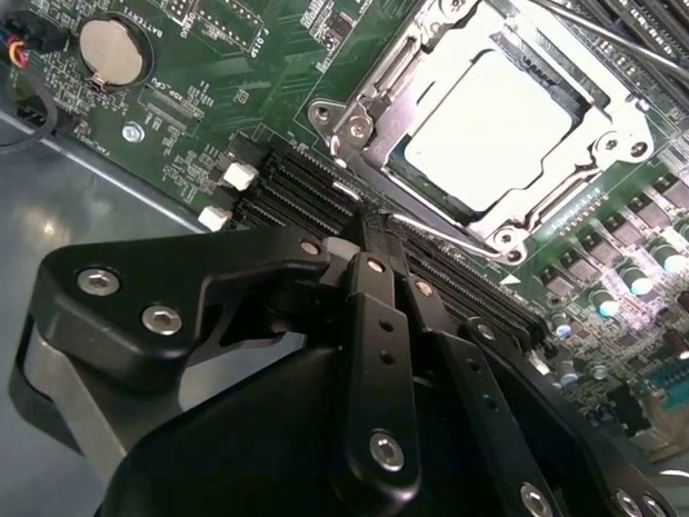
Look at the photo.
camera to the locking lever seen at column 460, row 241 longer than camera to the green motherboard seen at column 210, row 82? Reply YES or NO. YES
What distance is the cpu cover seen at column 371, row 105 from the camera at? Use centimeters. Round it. 14cm
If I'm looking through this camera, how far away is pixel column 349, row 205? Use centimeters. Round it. 17cm
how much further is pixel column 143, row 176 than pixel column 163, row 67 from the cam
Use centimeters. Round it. 2cm
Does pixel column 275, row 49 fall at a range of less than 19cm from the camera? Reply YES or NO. YES
